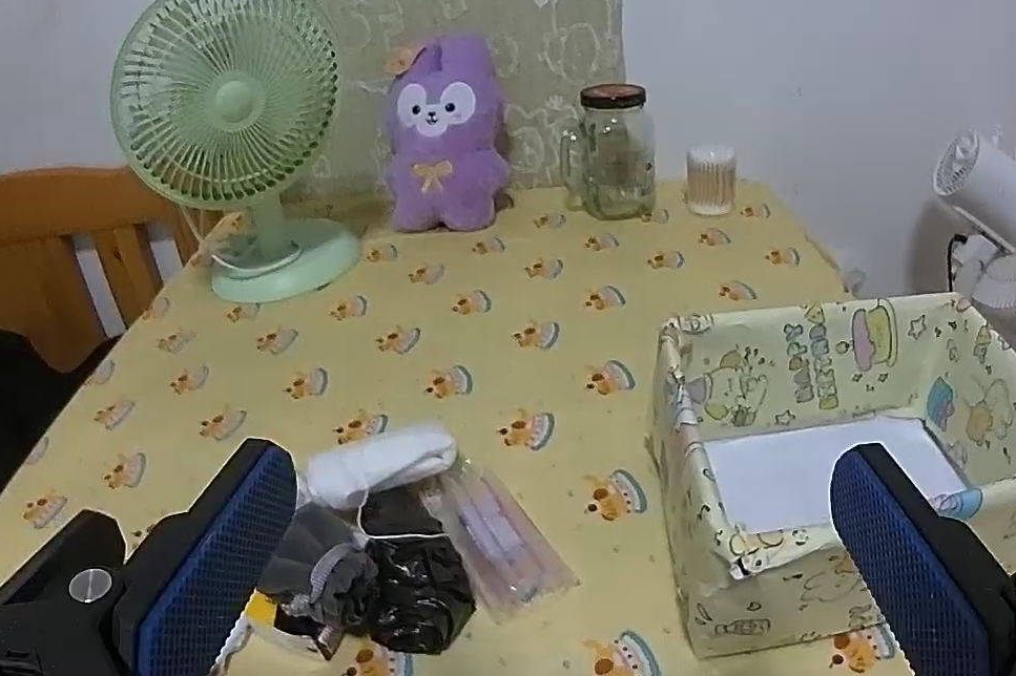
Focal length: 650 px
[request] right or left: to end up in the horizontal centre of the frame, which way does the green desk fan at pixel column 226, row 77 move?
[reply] right
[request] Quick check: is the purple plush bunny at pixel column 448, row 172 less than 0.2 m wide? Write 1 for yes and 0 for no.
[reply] 1
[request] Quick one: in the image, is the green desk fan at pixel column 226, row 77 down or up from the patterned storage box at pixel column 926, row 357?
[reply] up
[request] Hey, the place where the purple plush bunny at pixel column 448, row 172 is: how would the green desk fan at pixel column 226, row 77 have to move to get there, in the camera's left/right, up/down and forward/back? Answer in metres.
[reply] right by 0.154, then down by 0.055, then forward by 0.227
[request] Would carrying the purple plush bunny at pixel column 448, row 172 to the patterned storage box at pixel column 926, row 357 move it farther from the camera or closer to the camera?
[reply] closer
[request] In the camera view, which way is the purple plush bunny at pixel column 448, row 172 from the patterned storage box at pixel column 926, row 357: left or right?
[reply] left
